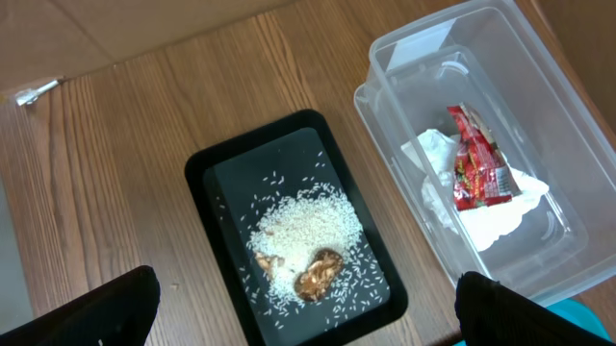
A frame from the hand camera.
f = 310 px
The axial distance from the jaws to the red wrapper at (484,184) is 248 millimeters.
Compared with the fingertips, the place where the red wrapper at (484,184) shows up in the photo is higher.
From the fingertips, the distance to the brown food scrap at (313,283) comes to 302 millimeters.
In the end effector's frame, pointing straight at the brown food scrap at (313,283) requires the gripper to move down.
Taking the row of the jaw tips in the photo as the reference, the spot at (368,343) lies below it.
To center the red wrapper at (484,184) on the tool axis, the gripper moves 203 millimeters right and 96 millimeters down.
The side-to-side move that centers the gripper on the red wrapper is 203 millimeters right.
